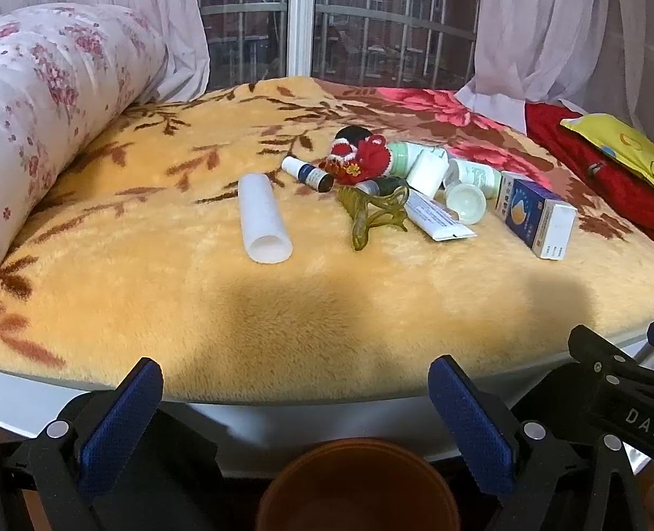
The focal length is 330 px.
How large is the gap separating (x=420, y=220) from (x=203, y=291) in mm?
178

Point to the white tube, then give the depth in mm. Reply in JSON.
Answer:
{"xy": [265, 226], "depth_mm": 217}

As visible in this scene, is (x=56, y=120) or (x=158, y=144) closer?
(x=56, y=120)

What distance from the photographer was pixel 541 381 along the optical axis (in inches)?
11.76

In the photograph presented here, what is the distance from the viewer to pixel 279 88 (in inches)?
25.08

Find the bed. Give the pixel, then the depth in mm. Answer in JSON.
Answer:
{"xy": [133, 298], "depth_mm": 185}

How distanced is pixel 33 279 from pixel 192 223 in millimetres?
142

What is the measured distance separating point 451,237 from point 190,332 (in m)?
0.195

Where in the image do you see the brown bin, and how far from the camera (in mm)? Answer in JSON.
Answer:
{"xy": [357, 523], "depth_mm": 426}

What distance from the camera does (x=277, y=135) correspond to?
17.90 inches

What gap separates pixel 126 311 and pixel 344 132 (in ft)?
1.070

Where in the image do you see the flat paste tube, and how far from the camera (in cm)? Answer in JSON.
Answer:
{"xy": [437, 215], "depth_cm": 26.7}

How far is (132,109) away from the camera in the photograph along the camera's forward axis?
1.772 feet

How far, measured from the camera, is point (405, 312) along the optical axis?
206mm

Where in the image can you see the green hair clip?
(372, 209)

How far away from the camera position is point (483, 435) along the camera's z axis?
71mm

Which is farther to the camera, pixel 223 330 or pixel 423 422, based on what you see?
pixel 423 422

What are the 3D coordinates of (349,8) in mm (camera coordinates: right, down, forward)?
(77, -669, 669)

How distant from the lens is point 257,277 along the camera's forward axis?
214mm

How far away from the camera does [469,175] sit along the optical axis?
1.218ft

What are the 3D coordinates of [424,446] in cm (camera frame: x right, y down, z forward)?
(15.0, 26.5, 42.2)
